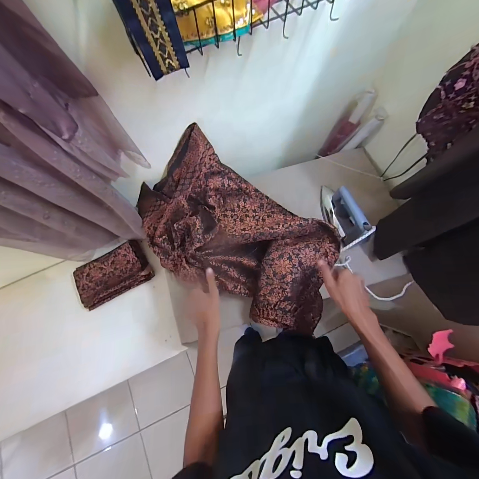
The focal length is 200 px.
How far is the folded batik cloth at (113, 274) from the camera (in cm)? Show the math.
Opposite edges: (77, 292), (146, 256)
Physical size ≈ 28.8 cm
Size in pixels = √((146 − 77)² + (292 − 256)²) = 78 px
Distance = focal length × physical size ÷ size in pixels = 200 × 28.8 ÷ 78 = 73.8 cm
